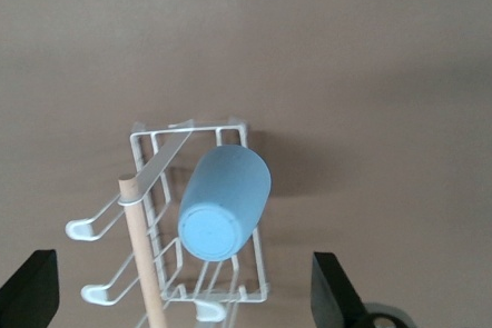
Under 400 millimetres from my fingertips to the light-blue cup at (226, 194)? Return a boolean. True
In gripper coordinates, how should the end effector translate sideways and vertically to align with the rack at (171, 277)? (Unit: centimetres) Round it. Left: 4 centimetres and down: 17 centimetres
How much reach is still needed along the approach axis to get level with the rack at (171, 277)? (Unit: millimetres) 355 millimetres
